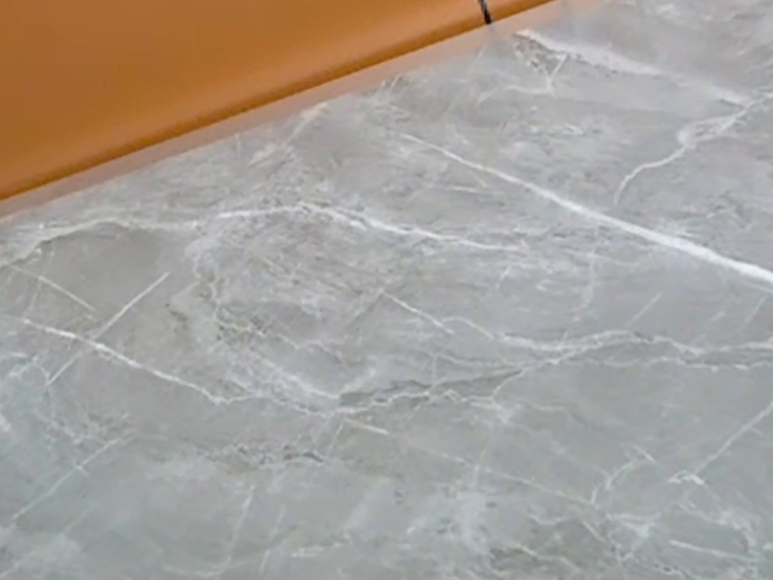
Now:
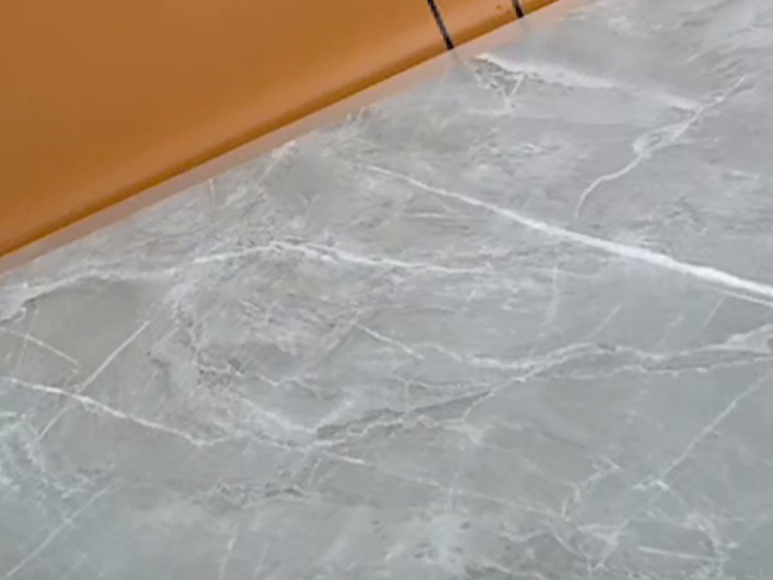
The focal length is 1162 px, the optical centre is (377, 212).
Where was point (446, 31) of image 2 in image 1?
[485, 5]
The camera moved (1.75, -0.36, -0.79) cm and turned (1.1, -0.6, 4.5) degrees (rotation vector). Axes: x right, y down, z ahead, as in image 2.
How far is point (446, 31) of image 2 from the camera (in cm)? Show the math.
In image 1: (485, 5)
Lens distortion: small, but non-square pixels can throw off triangulation
Depth by eye ≈ 58.1 cm
